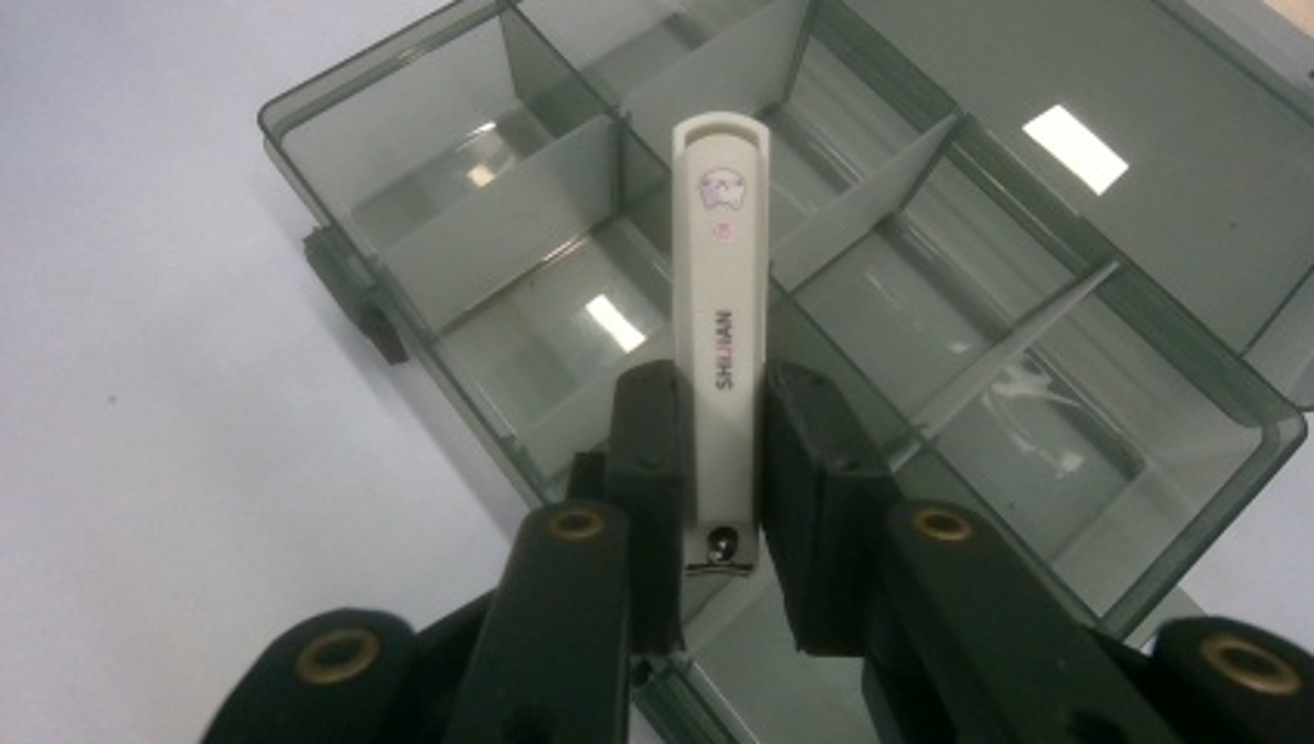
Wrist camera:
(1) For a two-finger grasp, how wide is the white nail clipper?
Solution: About 1.1 cm, judging by the image.
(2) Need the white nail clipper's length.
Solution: It's about 6.1 cm long.
